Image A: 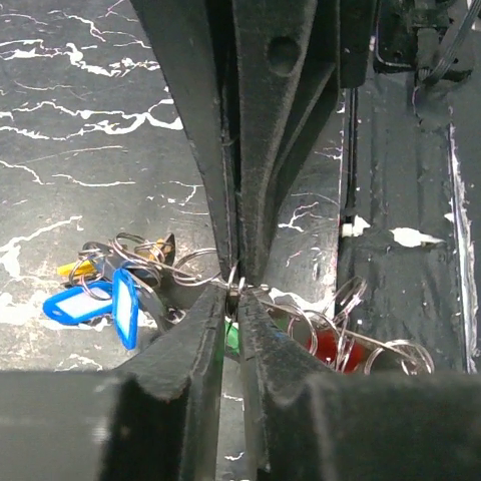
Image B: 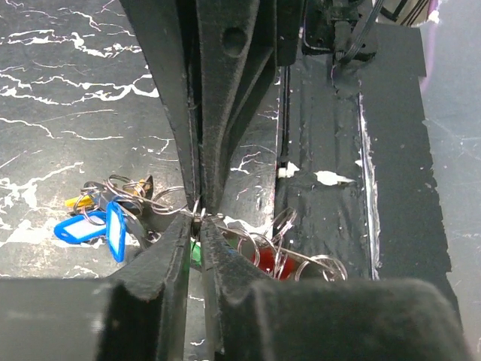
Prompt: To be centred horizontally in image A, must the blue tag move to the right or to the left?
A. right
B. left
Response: A

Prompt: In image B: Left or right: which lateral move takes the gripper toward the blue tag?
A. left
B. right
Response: A

